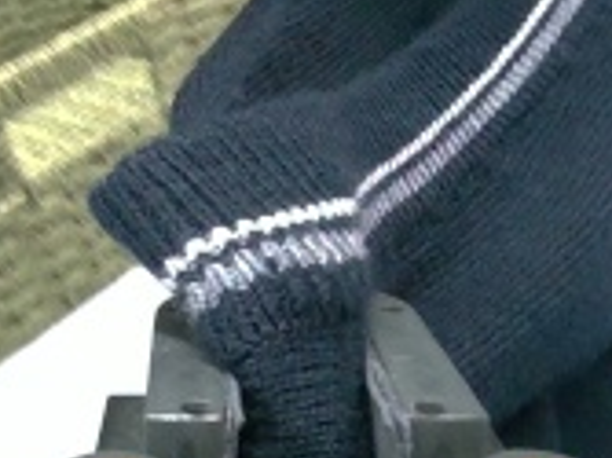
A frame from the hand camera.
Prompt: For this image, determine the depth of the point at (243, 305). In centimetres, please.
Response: ~8.8 centimetres

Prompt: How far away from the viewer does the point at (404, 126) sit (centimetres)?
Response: ~11.6 centimetres

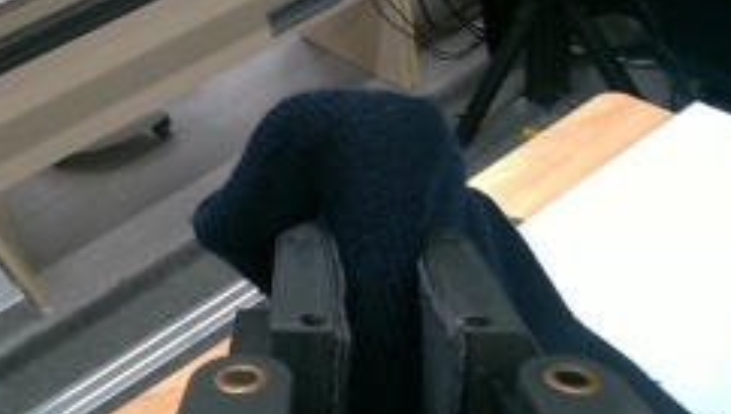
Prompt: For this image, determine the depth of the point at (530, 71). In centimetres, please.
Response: ~173.4 centimetres

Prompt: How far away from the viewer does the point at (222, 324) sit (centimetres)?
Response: ~140.1 centimetres

